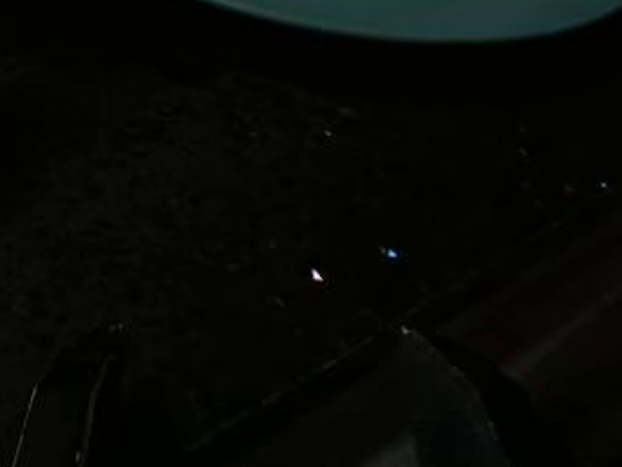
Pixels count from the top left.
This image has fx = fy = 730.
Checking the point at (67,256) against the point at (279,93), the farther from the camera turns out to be the point at (279,93).
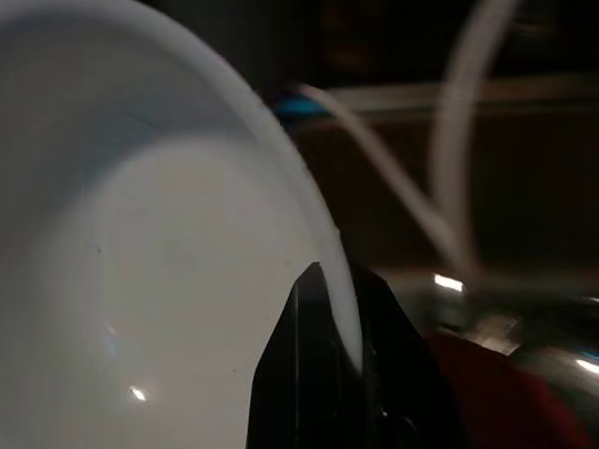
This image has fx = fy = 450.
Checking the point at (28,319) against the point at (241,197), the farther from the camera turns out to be the point at (28,319).
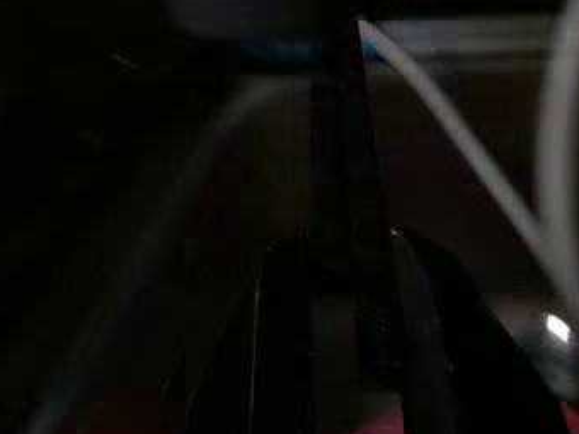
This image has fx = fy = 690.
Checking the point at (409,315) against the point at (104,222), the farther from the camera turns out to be the point at (104,222).
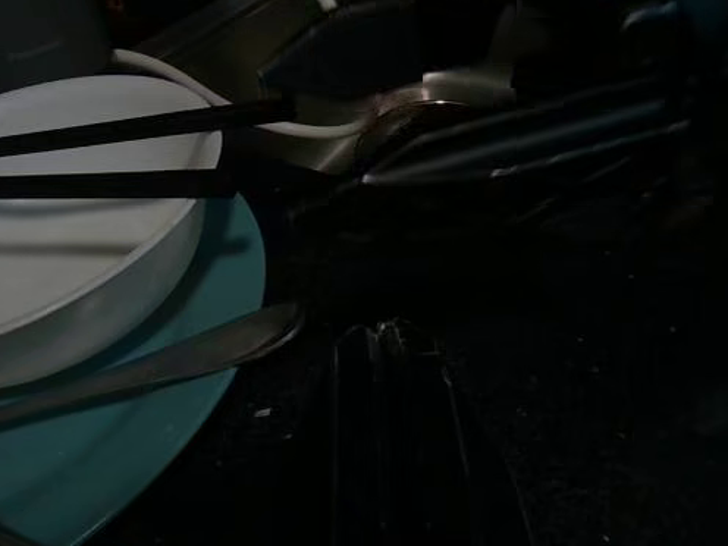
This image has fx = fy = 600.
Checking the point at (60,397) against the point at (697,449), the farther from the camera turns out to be the point at (60,397).
